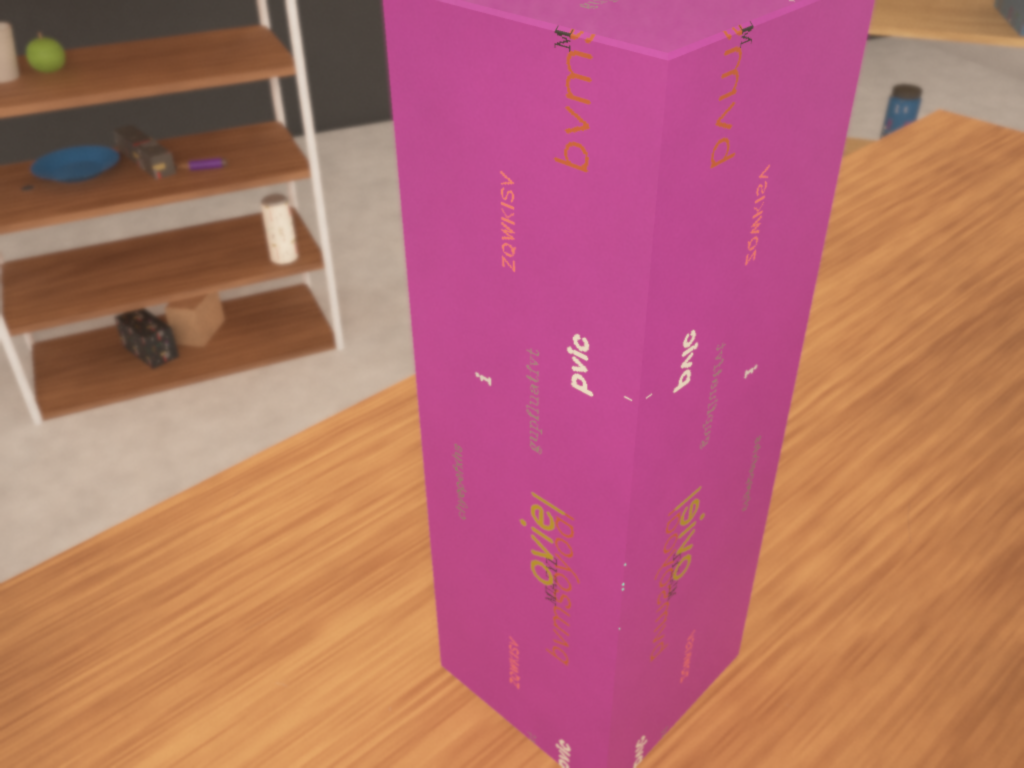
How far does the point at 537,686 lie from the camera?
10.23 inches

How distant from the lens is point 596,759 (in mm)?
255

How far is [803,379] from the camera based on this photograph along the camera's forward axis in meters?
0.422

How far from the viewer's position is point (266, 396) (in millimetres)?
1903

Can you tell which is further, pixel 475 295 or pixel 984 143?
pixel 984 143

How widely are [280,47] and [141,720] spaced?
66.09 inches

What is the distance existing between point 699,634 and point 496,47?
0.564 ft

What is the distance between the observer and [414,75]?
0.601 feet

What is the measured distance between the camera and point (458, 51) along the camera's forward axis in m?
0.172

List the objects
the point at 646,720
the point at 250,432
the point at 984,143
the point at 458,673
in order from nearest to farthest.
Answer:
the point at 646,720 < the point at 458,673 < the point at 984,143 < the point at 250,432

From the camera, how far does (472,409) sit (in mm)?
221

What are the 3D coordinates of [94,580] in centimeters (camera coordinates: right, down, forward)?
(-14.6, 6.9, 33.1)

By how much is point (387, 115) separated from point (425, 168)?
3.045m

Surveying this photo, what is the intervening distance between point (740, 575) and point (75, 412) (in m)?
1.845

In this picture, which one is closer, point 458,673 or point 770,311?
point 770,311

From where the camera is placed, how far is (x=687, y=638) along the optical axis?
258 mm

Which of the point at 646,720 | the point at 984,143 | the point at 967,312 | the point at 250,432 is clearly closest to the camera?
the point at 646,720

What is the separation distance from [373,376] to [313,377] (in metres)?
0.124

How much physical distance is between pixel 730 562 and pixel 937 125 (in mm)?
524

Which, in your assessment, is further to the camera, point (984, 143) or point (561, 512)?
point (984, 143)

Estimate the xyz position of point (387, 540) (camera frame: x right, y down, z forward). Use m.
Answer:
(-0.046, 0.057, 0.345)

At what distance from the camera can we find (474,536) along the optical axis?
0.247 m

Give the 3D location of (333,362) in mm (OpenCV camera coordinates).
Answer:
(-378, -45, 1997)
